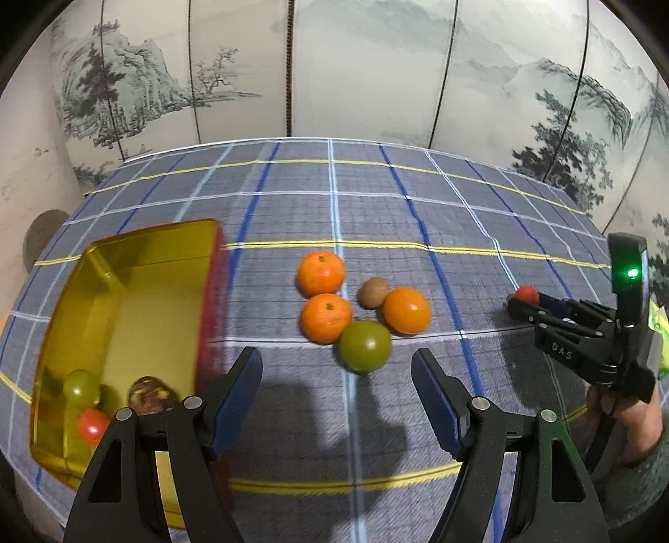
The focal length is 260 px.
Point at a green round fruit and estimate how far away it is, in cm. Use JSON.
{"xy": [365, 346], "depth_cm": 16.1}
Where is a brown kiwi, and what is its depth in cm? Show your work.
Pixel: (373, 293)
Opposite edges: (363, 308), (382, 278)
Span in the image = √((382 − 363)² + (308 − 278)²) = 36 px
Physical span ≈ 3.0 cm
Depth = focal length × physical span ÷ span in the image = 260 × 3.0 ÷ 36 = 21.7 cm
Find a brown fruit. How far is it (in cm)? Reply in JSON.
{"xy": [149, 395], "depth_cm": 12.7}
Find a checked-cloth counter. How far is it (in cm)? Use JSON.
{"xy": [418, 209], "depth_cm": 32.2}
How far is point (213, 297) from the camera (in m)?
0.17
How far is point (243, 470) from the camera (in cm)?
12.6
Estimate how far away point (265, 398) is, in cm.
16.2
